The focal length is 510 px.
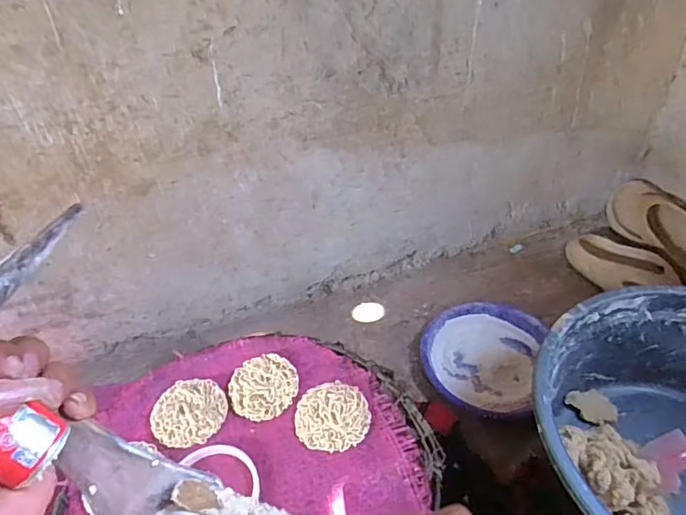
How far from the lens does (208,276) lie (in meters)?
0.826

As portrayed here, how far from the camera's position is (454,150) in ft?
2.813

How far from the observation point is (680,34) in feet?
2.850

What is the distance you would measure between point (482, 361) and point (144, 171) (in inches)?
23.08

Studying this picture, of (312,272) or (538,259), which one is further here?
(538,259)

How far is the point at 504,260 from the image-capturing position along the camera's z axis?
101.5cm

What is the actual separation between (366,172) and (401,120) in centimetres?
9.7

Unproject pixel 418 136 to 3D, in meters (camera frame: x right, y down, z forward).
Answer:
(0.119, -0.191, 0.811)

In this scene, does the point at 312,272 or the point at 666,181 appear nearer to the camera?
the point at 312,272

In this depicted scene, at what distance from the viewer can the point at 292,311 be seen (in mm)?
915

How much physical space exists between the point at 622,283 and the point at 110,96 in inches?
33.54

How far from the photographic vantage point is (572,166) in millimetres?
990

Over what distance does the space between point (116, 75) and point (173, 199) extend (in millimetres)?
183

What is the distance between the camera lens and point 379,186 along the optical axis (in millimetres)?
841

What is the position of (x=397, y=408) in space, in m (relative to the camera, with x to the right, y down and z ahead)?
(0.057, 0.157, 0.535)

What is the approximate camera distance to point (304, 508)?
18.51 inches

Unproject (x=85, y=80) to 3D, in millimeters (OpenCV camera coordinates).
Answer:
(-295, -203, 589)

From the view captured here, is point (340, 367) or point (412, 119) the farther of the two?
point (412, 119)

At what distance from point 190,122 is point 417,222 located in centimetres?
43.1

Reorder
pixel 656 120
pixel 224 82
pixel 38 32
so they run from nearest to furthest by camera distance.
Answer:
1. pixel 38 32
2. pixel 224 82
3. pixel 656 120

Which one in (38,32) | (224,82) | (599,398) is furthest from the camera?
(599,398)

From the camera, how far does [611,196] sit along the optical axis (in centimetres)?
105.5

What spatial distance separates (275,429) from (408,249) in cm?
49.9
